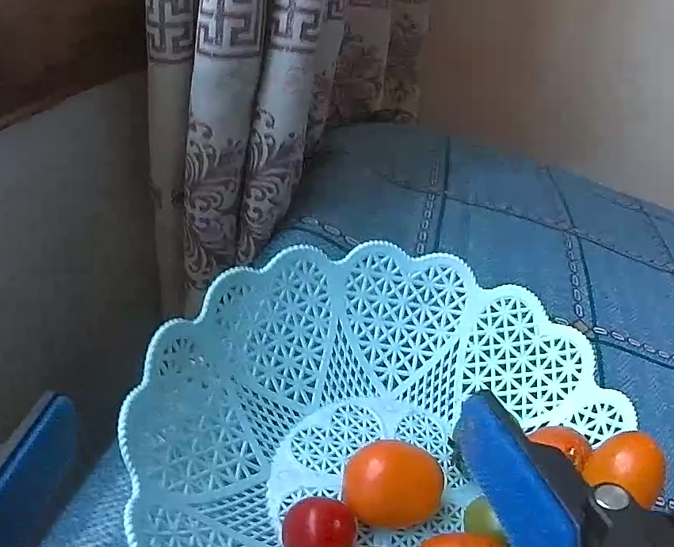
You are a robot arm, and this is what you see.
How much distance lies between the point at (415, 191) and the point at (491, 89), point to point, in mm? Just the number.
808
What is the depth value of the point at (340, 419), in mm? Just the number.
230
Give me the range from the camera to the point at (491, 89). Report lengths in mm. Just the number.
1066
